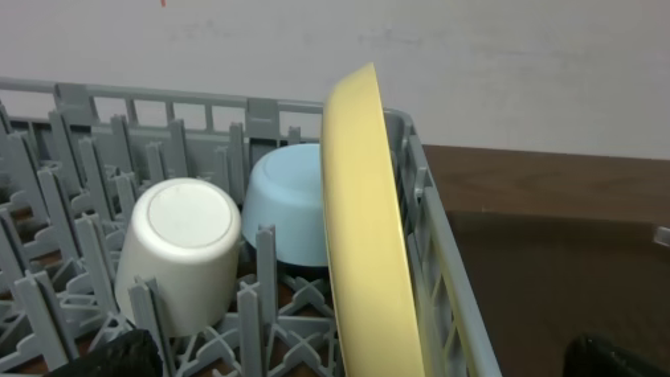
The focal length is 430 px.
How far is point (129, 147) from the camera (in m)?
0.45
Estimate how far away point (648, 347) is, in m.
0.33
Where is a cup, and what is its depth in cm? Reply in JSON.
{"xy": [183, 236], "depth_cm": 22.8}
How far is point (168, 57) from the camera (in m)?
0.55
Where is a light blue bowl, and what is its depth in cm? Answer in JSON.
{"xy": [282, 204], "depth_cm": 29.6}
